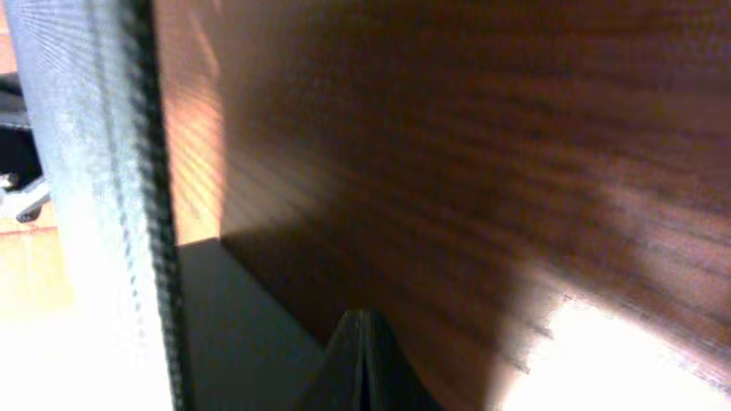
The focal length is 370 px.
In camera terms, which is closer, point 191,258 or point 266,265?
point 266,265

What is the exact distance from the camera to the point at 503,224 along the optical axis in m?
0.100

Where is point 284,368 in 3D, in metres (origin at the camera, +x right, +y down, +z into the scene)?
(-0.036, 0.076, 0.171)

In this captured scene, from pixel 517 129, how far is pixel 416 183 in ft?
0.121

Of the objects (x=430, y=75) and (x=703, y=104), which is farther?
(x=430, y=75)

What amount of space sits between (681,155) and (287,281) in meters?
0.170

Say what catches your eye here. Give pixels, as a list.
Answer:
- lid (93, 171)

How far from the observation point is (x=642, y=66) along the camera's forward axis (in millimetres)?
72

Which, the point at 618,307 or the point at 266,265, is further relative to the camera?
the point at 266,265

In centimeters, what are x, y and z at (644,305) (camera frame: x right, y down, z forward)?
(6.1, 2.2, 7.9)

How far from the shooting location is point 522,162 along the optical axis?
0.304 feet

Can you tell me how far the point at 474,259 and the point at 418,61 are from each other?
0.061 meters

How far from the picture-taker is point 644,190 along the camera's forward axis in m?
0.075

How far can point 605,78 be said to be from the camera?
77 millimetres

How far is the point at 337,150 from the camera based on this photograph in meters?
0.146

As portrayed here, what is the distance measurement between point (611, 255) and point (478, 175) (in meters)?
0.037

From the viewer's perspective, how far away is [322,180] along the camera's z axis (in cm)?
15.7

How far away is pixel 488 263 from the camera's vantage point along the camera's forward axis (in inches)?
4.14
